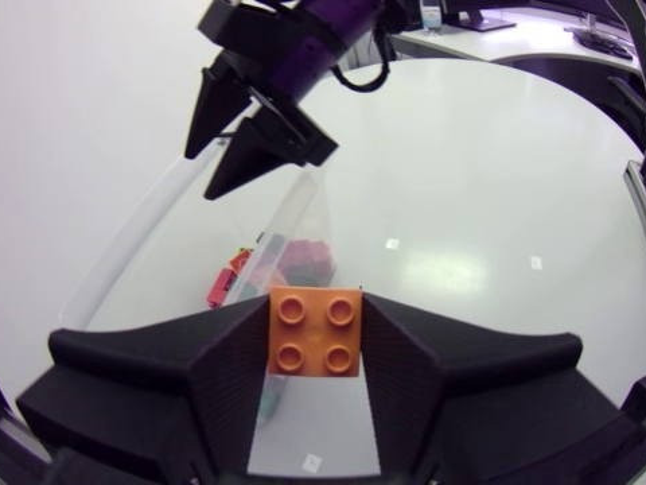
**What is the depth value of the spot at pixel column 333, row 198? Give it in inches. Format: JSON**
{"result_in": 18.8}

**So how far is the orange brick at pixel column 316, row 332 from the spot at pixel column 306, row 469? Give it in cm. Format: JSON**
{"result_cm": 24.6}

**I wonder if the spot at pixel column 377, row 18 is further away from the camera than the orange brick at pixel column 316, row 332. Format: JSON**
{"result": true}

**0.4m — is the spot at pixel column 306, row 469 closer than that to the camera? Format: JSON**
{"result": true}

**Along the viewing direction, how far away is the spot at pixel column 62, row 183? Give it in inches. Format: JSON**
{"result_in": 14.6}

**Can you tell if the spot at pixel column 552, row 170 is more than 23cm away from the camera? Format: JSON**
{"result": true}

